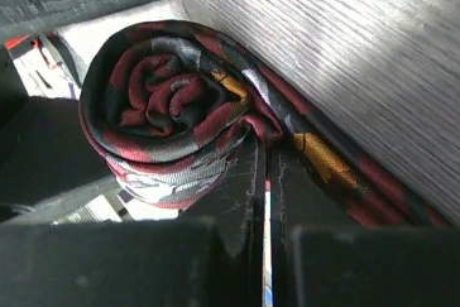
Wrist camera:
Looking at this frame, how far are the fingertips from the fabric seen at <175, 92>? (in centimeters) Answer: 3.4 centimetres
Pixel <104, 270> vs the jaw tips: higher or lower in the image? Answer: lower
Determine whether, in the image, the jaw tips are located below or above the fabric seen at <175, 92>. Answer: below
